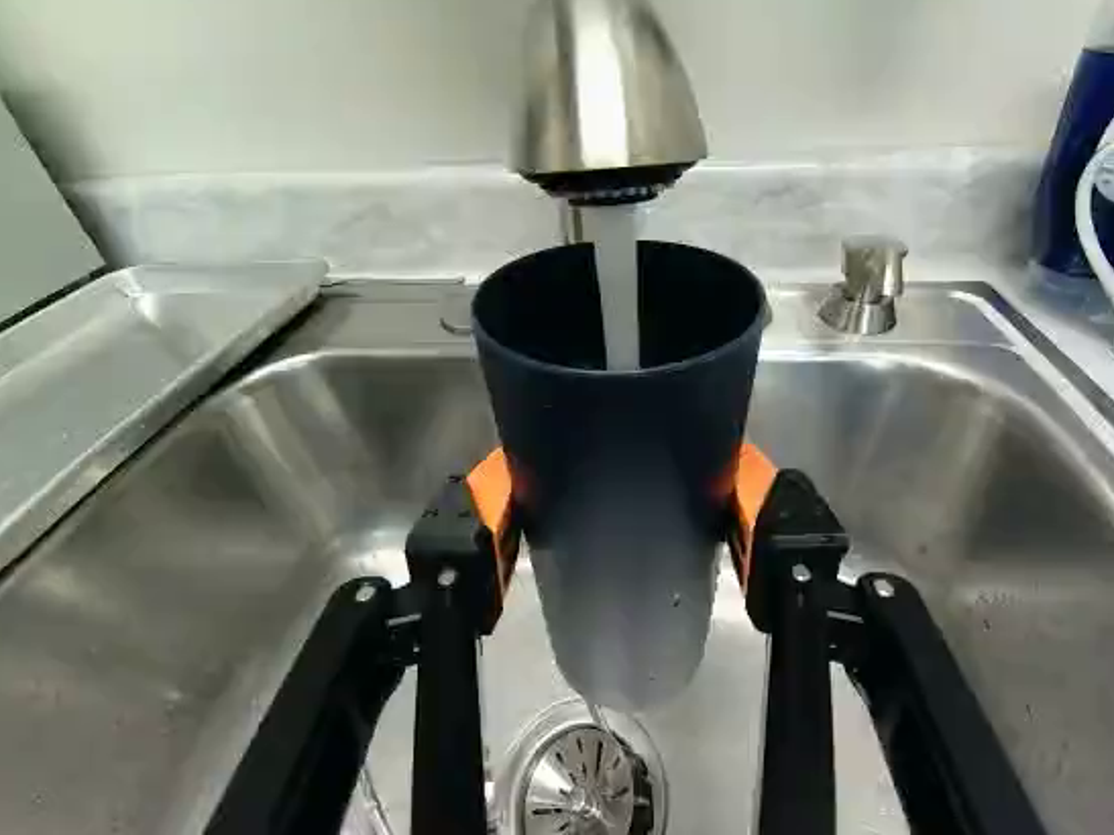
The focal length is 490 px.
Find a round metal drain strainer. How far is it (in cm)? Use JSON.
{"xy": [577, 785], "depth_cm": 32.5}
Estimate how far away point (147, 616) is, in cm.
30.0
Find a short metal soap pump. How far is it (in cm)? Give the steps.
Pixel: (866, 286)
Edge pixels: (854, 332), (872, 236)
Apparent span = √((872 − 854)² + (332 − 236)²) = 98 px
True span ≈ 6.7 cm
Depth = focal length × true span / apparent span = 490 × 6.7 / 98 = 33.5 cm
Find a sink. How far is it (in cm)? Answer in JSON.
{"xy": [948, 471], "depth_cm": 33.2}
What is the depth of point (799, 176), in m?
0.39
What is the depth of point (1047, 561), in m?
0.27
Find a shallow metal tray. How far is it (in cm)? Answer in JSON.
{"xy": [123, 387], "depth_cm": 35.9}
